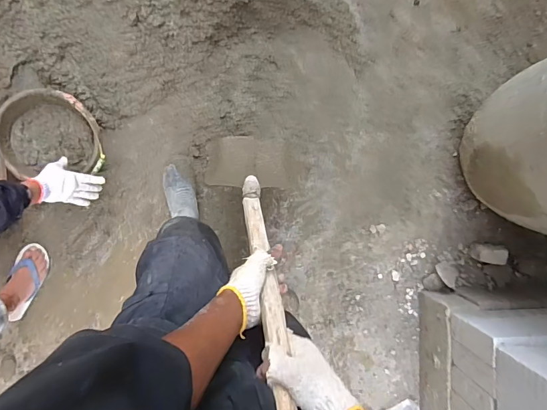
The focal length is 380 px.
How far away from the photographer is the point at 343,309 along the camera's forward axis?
1347 millimetres

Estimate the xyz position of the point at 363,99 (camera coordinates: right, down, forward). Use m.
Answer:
(0.302, -0.358, 1.285)

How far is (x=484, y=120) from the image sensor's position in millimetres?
1039

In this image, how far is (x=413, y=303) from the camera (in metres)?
1.335

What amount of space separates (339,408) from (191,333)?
18.5cm

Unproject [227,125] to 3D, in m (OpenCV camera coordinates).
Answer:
(-0.155, -0.267, 1.257)

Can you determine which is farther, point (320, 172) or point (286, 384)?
point (320, 172)

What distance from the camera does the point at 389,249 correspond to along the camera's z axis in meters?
1.312

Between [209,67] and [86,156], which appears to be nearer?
[86,156]

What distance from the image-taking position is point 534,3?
1.297m

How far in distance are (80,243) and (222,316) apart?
37.65 inches

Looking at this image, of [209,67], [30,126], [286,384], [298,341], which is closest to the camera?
[286,384]

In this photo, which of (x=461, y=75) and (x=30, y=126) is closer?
(x=30, y=126)

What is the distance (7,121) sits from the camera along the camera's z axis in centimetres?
106.7

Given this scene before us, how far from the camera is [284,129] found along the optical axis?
127.7 centimetres

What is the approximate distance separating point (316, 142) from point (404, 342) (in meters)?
0.745

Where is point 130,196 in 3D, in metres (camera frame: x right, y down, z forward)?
(-0.475, -0.032, 1.264)

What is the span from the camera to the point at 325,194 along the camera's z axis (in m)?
1.297

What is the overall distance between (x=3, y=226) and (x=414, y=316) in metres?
1.222

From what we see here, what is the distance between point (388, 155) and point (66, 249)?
3.663ft

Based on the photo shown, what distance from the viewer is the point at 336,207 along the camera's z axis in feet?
4.281

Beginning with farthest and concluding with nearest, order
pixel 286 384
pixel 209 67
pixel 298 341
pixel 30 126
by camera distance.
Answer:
pixel 209 67, pixel 30 126, pixel 298 341, pixel 286 384

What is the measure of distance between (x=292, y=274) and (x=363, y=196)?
35.5cm
